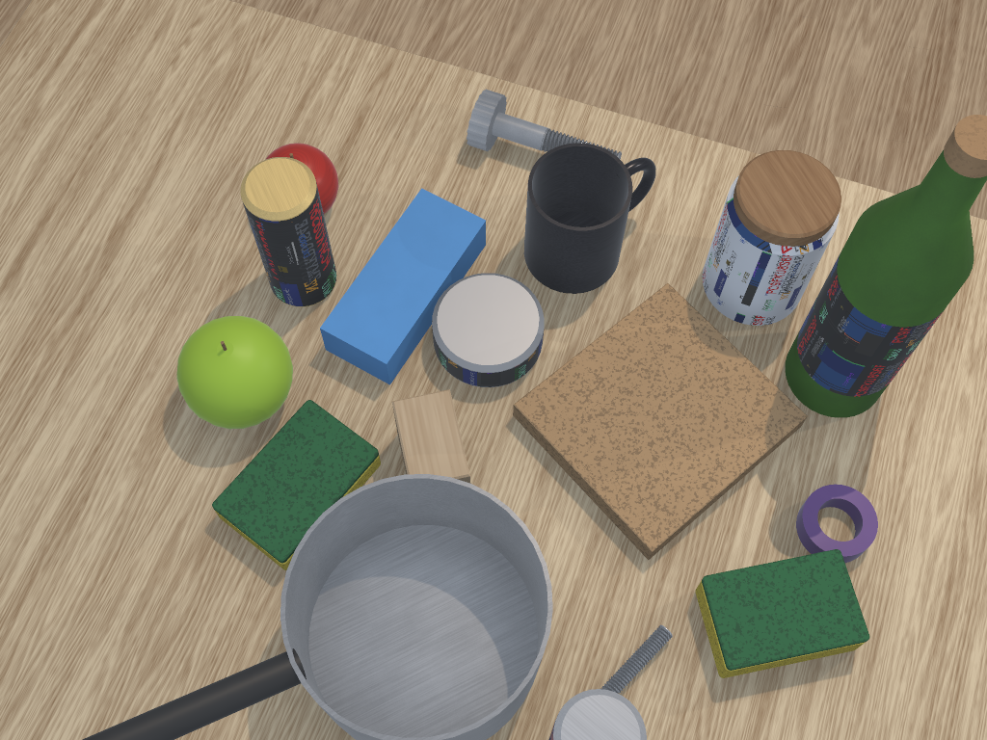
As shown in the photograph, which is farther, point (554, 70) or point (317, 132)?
point (554, 70)

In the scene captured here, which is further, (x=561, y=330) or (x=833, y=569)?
(x=561, y=330)

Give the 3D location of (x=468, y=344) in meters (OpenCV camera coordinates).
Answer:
(-0.018, -0.019, 0.886)

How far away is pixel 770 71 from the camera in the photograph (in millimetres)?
1824

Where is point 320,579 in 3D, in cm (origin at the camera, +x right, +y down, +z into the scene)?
(-12.0, 14.5, 82.5)

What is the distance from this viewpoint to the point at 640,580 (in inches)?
33.30

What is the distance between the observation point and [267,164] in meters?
0.834

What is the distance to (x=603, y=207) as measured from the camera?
3.113ft

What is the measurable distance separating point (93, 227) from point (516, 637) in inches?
18.78

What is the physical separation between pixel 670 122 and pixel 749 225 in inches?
39.18

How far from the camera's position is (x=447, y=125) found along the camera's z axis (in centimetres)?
101.3

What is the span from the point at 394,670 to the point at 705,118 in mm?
1198

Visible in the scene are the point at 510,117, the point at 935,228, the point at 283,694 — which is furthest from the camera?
the point at 510,117

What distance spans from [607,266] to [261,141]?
1.040 ft

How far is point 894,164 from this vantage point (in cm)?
175.2

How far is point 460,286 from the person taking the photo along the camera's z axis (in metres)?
0.907

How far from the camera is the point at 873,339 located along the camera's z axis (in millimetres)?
786
